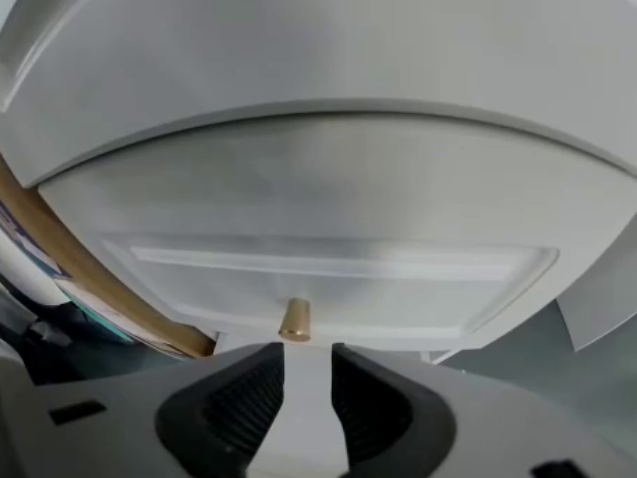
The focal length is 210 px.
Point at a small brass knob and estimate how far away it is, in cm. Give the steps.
Location: (296, 317)
Opposite edges: (294, 298), (294, 342)
Apparent span = 342 - 298 = 44 px
Physical span ≈ 2.8 cm
Depth = focal length · physical span / apparent span = 210 · 2.8 / 44 = 13.4 cm
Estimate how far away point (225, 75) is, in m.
0.04
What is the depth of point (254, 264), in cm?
10.8
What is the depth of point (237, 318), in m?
0.18
